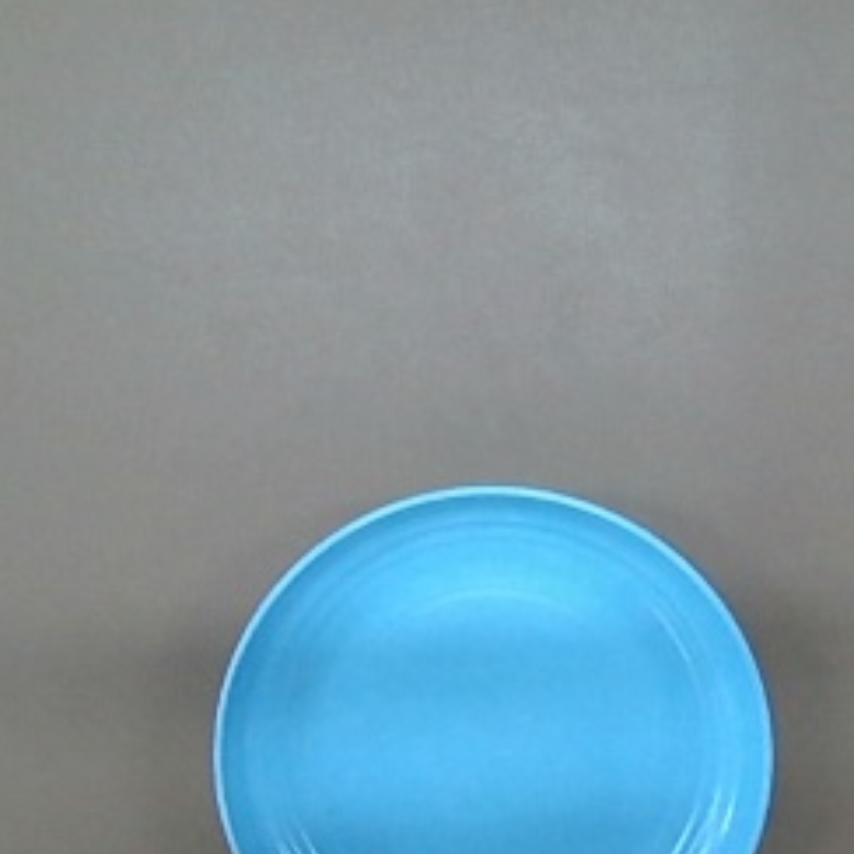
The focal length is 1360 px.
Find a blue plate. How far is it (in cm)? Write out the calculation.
Location: (495, 715)
Edge pixels: (218, 756), (771, 756)
Size in the image = 771 − 218 = 553 px
Real size ≈ 19.6 cm
Distance from the camera = focal length × real size ÷ size in the image = 1360 × 19.6 ÷ 553 = 48.2 cm
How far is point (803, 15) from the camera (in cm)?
46.4
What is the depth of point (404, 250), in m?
0.48
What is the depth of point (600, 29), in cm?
46.5
